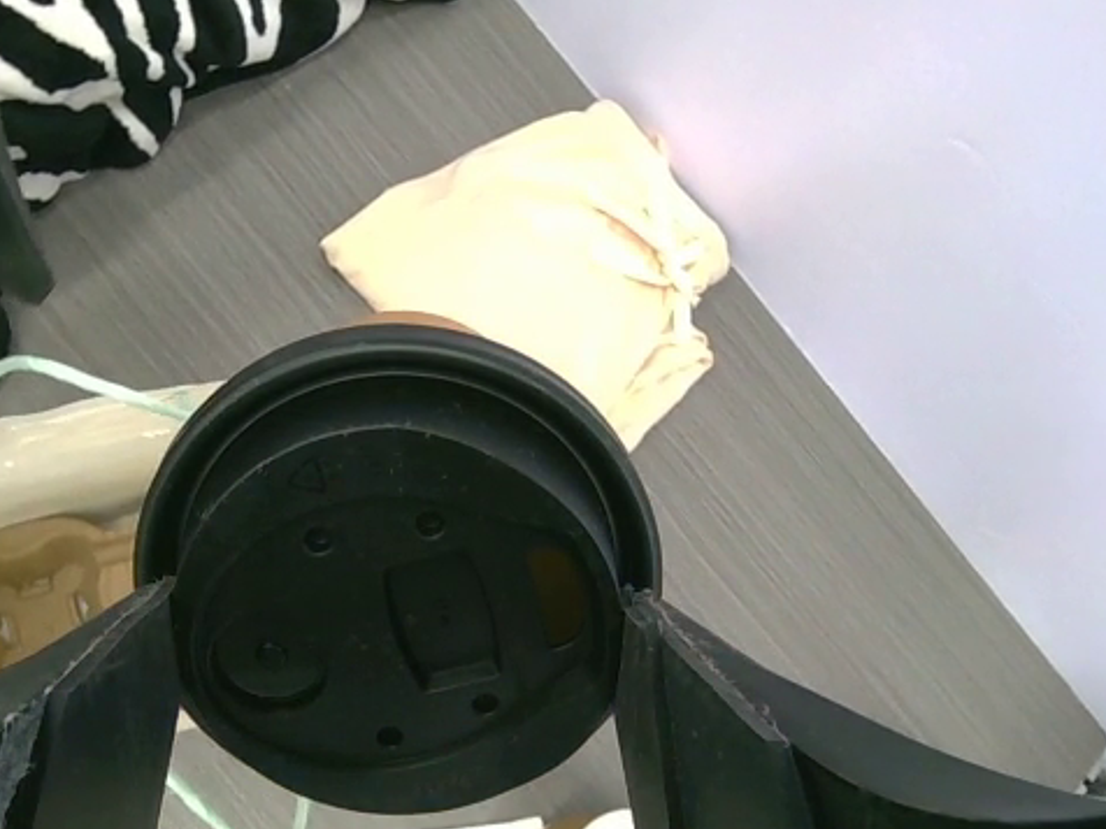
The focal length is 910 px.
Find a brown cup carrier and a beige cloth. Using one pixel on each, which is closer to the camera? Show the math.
Brown cup carrier: at (15, 588), depth ≈ 52.9 cm
Beige cloth: at (563, 242), depth ≈ 68.3 cm
Depths: 52.9 < 68.3
Closer to the camera: brown cup carrier
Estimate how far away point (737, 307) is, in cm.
75.1
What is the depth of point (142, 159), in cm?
63.2
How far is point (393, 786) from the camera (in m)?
0.156
